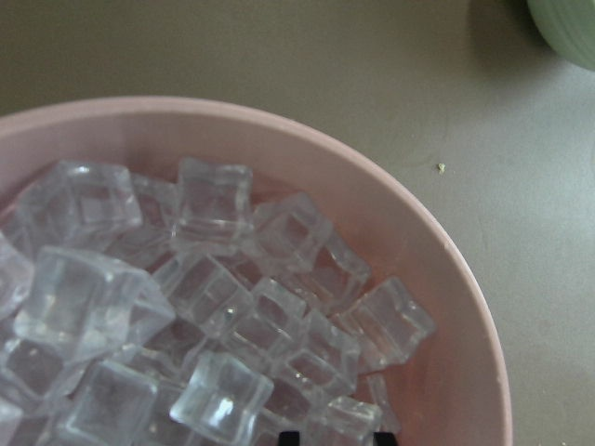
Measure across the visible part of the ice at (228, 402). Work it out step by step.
Actual span ≈ 2.5 cm
Opposite edges: (190, 380), (254, 417)
Apparent span = √((254 - 190)² + (417 - 380)²) = 74 px
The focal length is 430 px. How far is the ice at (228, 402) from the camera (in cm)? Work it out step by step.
Distance = focal length · actual span / apparent span = 430 · 2.5 / 74 = 14.5 cm
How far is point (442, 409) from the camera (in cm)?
15.6
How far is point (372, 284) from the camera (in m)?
0.16
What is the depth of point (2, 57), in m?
0.17
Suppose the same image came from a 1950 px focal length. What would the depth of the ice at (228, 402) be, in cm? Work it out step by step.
Distance = focal length · actual span / apparent span = 1950 · 2.5 / 74 = 65.9 cm
